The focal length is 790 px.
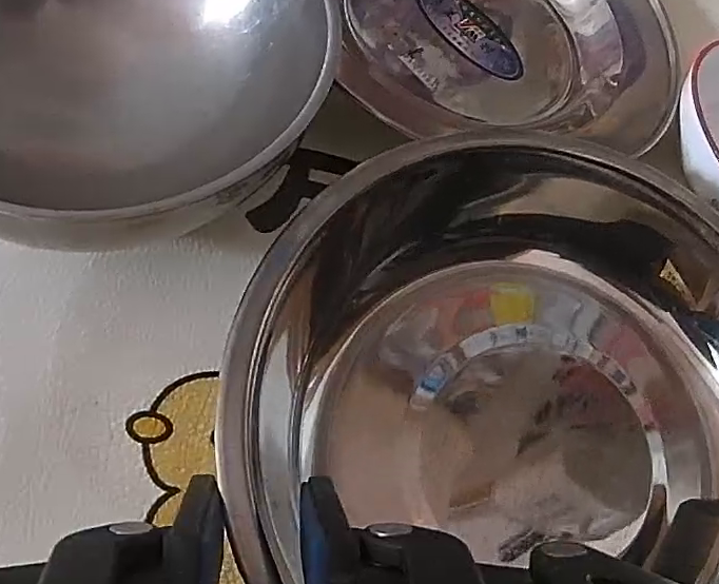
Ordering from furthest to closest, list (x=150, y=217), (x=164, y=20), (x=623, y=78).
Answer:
(x=623, y=78) > (x=164, y=20) > (x=150, y=217)

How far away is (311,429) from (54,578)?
0.089m

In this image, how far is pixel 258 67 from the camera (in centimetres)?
19.5

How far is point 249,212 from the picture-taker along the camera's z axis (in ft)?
0.721

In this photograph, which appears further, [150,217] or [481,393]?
[481,393]

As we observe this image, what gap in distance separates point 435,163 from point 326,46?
0.041 metres

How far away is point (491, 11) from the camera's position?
0.282 metres

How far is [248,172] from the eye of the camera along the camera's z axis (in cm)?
16.4

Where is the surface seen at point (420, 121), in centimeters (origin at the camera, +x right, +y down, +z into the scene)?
(1.9, -5.1, 23.4)

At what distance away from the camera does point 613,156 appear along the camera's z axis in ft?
0.626

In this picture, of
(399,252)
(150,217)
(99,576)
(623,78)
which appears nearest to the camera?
(99,576)

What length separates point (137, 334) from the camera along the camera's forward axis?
0.644 ft

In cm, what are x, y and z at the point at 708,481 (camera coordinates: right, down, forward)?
(9.7, 5.0, 19.6)

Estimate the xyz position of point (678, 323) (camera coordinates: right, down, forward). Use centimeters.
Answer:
(8.8, 0.8, 20.4)

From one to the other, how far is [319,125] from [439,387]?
9.6 centimetres

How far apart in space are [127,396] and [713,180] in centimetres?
19.4

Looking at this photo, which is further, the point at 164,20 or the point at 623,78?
the point at 623,78

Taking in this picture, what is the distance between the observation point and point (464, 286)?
195 millimetres

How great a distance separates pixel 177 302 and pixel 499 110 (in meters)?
0.130

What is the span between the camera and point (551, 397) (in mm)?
197

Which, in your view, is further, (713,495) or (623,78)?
(623,78)

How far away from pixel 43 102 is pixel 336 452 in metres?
0.116

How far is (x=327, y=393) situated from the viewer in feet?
0.568
